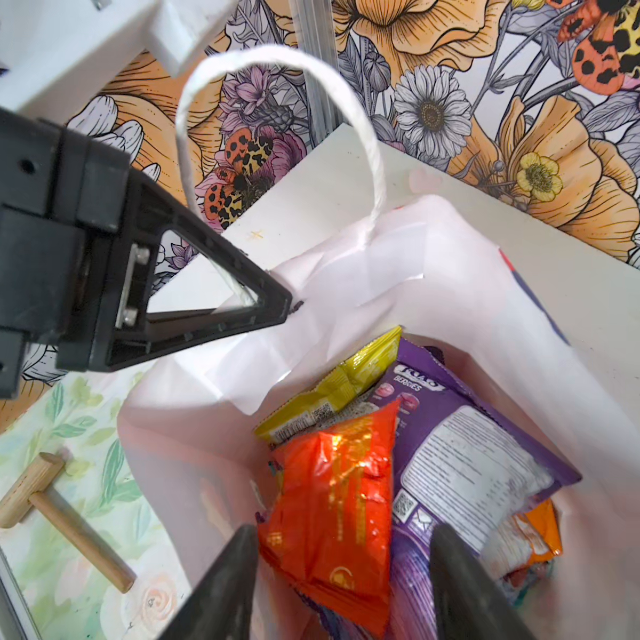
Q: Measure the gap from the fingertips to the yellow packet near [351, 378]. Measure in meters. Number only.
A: 0.175
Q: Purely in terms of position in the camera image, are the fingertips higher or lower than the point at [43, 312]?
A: lower
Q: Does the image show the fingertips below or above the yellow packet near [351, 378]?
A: below
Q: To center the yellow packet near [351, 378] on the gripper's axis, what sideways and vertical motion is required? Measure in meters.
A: 0.009 to the right, then 0.058 down
